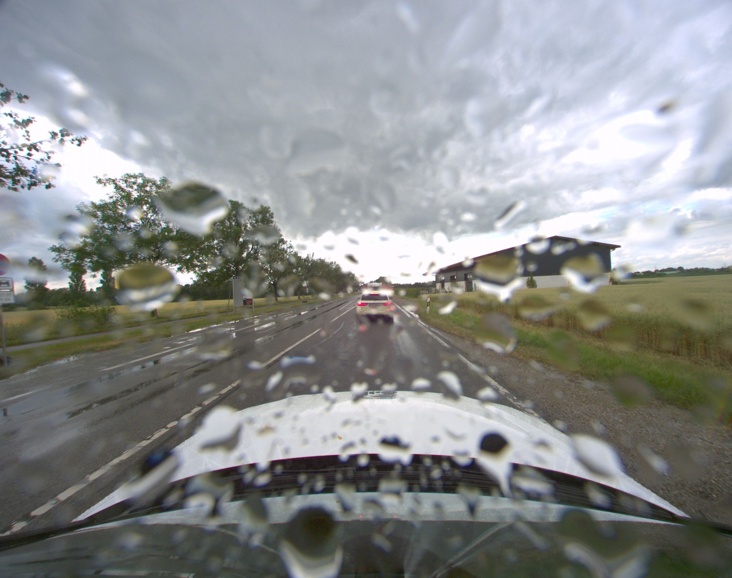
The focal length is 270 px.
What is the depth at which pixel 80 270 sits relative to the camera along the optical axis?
1660cm

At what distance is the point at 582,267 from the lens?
53086mm

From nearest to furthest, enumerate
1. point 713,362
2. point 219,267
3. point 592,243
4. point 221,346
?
1. point 713,362
2. point 221,346
3. point 219,267
4. point 592,243

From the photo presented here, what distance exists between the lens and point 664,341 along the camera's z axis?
6738 mm

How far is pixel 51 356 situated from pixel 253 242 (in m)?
27.2

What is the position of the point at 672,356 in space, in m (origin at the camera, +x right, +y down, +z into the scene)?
(6.85, 1.55, 6.22)

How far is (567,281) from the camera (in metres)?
53.1

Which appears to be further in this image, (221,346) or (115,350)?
(115,350)

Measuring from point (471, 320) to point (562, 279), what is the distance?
5312 centimetres

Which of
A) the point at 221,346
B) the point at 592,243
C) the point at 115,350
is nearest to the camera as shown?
the point at 221,346

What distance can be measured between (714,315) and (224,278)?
35178mm

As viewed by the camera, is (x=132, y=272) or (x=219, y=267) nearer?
(x=132, y=272)

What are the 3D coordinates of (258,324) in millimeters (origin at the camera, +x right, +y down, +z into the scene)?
(-5669, 1868, 13751)

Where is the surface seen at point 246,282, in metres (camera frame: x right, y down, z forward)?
(-10.74, -0.43, 23.70)

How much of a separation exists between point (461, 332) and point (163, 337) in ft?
41.6

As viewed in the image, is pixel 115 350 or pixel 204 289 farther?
pixel 204 289

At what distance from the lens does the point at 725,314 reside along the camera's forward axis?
21.3ft

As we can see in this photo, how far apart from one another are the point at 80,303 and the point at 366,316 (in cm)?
1771

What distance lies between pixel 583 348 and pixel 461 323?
14.4 feet

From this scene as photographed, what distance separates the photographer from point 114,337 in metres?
12.2

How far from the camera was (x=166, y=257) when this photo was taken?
2052cm

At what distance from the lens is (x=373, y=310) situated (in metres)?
12.6

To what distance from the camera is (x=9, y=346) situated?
38.2ft
